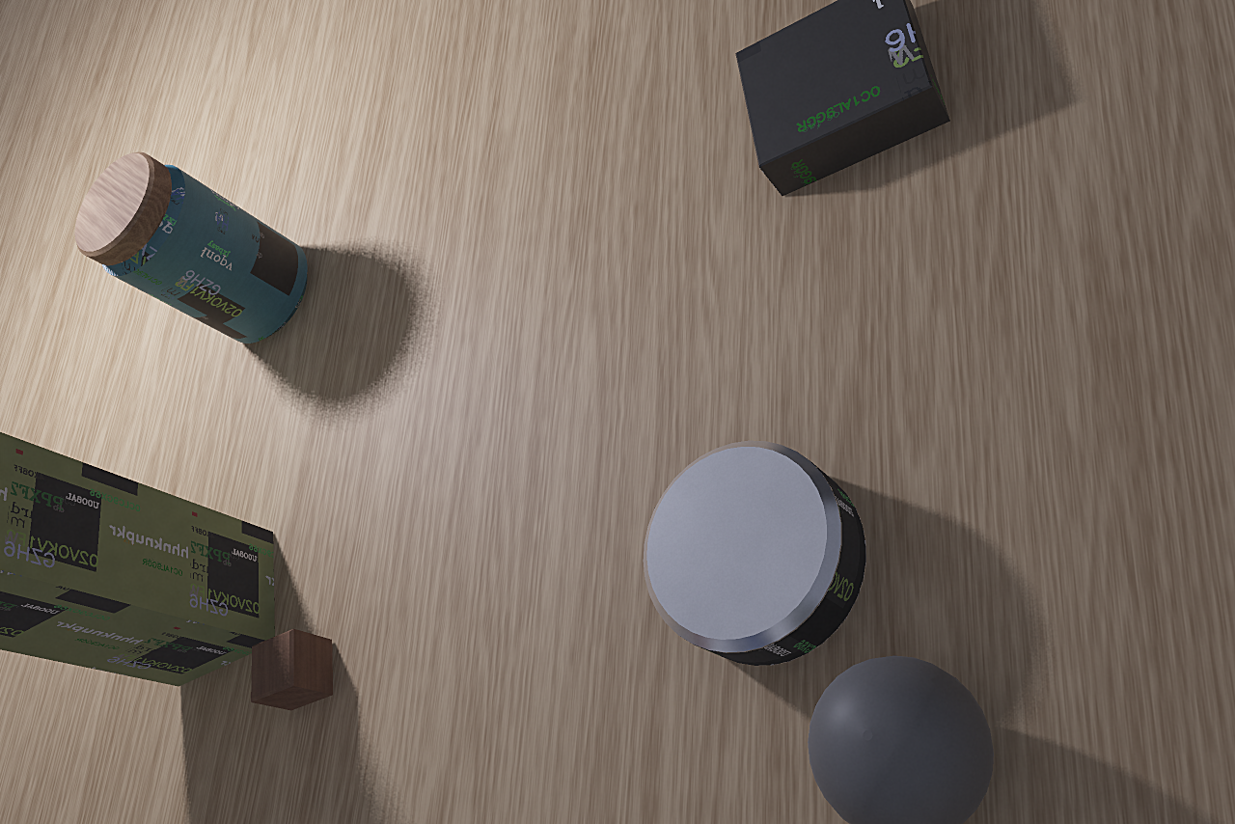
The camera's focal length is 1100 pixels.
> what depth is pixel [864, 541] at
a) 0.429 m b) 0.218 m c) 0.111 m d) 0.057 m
a
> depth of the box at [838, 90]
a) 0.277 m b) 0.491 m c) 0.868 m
b
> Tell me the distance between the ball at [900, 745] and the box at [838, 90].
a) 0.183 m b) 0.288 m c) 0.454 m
b
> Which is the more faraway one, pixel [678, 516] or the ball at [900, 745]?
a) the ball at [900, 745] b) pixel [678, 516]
b
